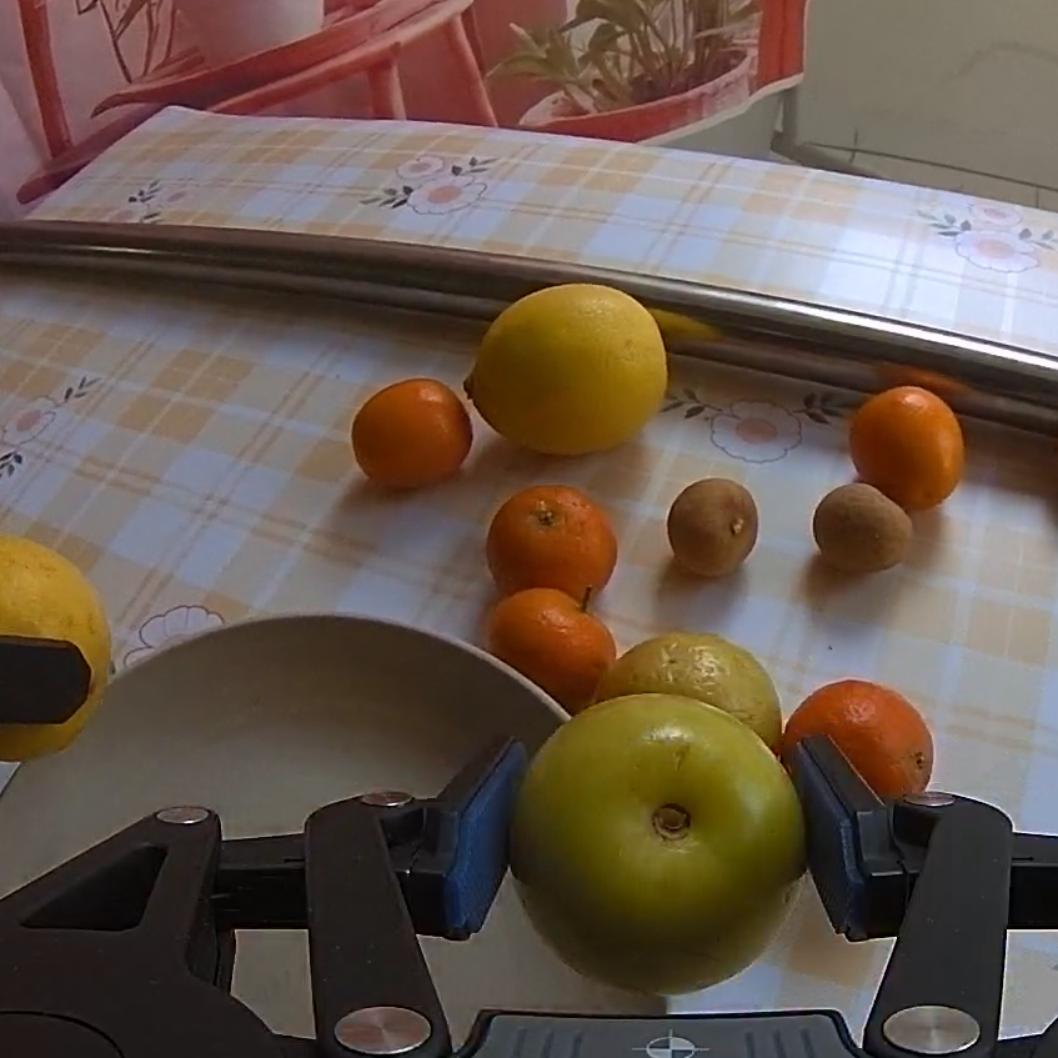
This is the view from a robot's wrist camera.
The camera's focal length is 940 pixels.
- Ignore everything else; how wide is the green apple?
- 3.6 centimetres.
